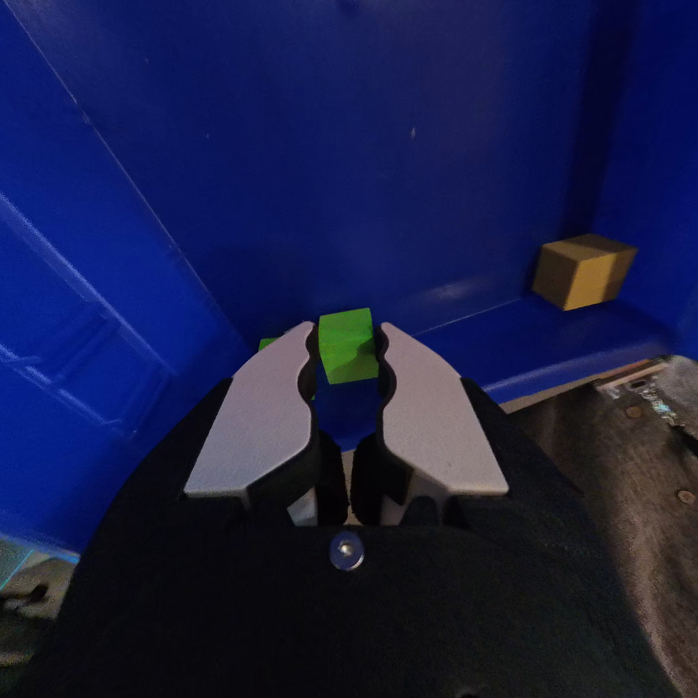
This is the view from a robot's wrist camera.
1. Determine whether point (330, 292) or point (330, 516) is closer to the camera. Return JSON.
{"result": "point (330, 516)"}
2. Let me know the depth of point (125, 462). (in centimeters) Return JSON.
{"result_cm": 7.9}
3. Between point (255, 56) and point (512, 267), which is further from where the shot was taken? Return JSON.
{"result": "point (512, 267)"}
4. Which one is closer to the lens, point (651, 433) or point (32, 92), in this image? Return JSON.
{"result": "point (32, 92)"}
5. Judging from the image, how far is point (125, 462) from point (255, 56)? (in centimeters) Return JSON.
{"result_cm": 12.8}
